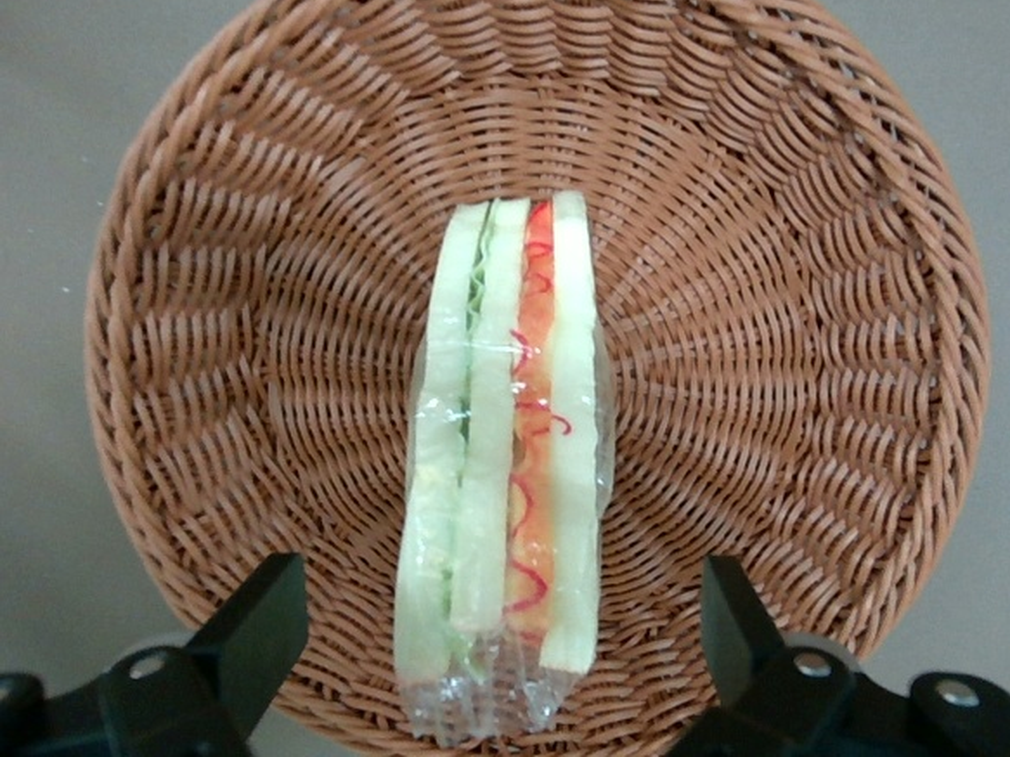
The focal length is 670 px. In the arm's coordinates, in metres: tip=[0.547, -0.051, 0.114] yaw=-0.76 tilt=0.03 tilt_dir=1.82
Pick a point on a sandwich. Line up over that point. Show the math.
Sandwich: at (503, 480)
Spot straight below the gripper: (509, 565)
Gap right in the image ≈ -0.002 m
Gap up in the image ≈ 0.018 m
Image right, in the arm's axes = (cos(yaw), sin(yaw)) = (cos(-0.76), sin(-0.76)) = (0.725, -0.689)
Image up, in the arm's axes = (-sin(yaw), cos(yaw)) = (0.689, 0.725)
Move = gap right · image right + gap up · image up = -0.002 · (0.725, -0.689) + 0.018 · (0.689, 0.725) = (0.011, 0.014) m
Target = tip + move = (0.547, -0.051) + (0.011, 0.014) = (0.558, -0.037) m
Length of the move = √(0.011² + 0.014²) = 0.018 m
Lined up before moving (within 0.02 m)? 0.018 < 0.02, so yes
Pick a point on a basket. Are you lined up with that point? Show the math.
Basket: at (787, 272)
Spot straight below the gripper: (509, 565)
Gap right in the image ≈ 0.096 m
Gap up in the image ≈ 0.066 m
Image right, in the arm's axes = (cos(yaw), sin(yaw)) = (cos(-0.76), sin(-0.76)) = (0.725, -0.689)
Image up, in the arm's axes = (-sin(yaw), cos(yaw)) = (0.689, 0.725)
Move = gap right · image right + gap up · image up = 0.096 · (0.725, -0.689) + 0.066 · (0.689, 0.725) = (0.115, -0.018) m
Target = tip + move = (0.547, -0.051) + (0.115, -0.018) = (0.662, -0.069) m
Length of the move = √(0.115² + (-0.018)²) = 0.116 m
Lined up (within 0.02 m)? 0.116 ≥ 0.02, so no
